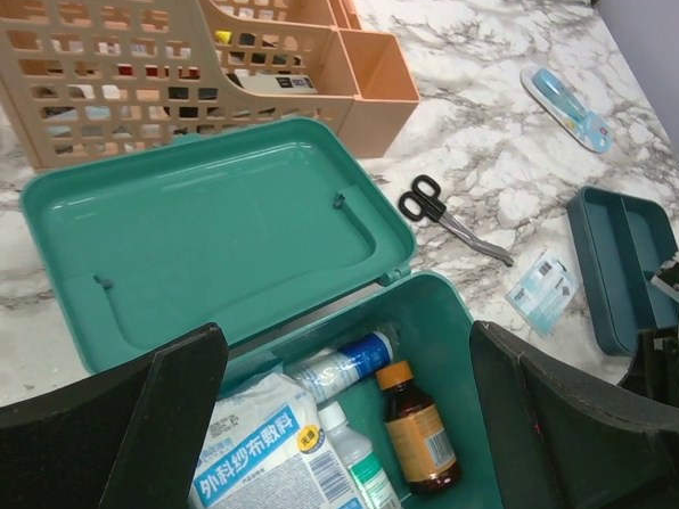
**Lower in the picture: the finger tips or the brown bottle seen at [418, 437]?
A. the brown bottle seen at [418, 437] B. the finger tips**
A

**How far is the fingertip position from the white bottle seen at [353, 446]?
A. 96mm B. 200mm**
B

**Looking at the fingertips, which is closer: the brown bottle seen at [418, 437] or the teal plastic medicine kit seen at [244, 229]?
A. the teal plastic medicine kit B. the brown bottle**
A

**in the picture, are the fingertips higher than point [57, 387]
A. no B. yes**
B

